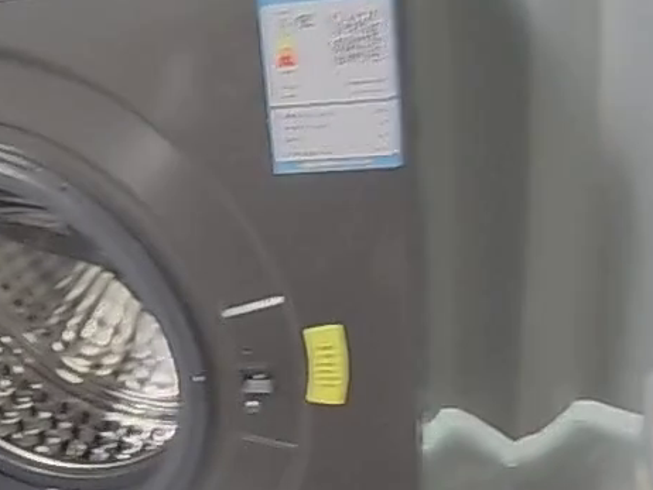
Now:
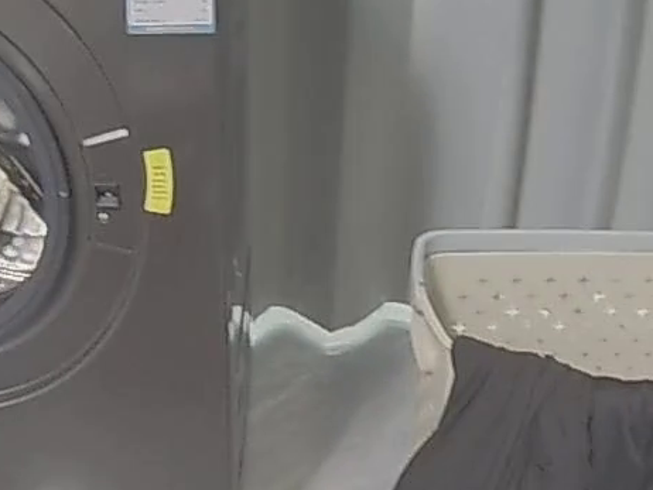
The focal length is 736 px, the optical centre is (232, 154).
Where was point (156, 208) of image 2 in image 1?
[324, 398]
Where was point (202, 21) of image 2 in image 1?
[382, 151]
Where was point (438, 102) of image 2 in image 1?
[637, 171]
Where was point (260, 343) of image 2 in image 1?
[433, 459]
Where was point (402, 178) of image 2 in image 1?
[595, 262]
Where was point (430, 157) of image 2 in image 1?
[628, 236]
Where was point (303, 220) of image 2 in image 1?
[481, 317]
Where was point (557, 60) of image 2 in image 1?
out of view
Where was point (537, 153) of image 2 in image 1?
out of view
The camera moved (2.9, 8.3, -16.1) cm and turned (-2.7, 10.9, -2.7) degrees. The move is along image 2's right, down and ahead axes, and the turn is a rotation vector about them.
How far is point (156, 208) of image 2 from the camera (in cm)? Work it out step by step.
In image 1: (324, 398)
Lens distortion: too large to triangulate
Depth by eye ≈ 60.5 cm
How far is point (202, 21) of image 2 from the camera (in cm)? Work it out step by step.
In image 1: (382, 151)
Lens distortion: small
Corrected for the turn = (382, 151) rotated by (2.7, -10.9, 2.7) degrees = (241, 120)
Shift in y = 120 - 21 = 99 px
Pixels from centre = 120 - 154 = -34 px
Depth = (focal length * move down - pixels from centre * move ahead) / shift = (736 * 8.3 - (-34) * (-16.1)) / 99 = (6108.8 - 547.4) / 99 = 5561.4 / 99 = 56.2 cm
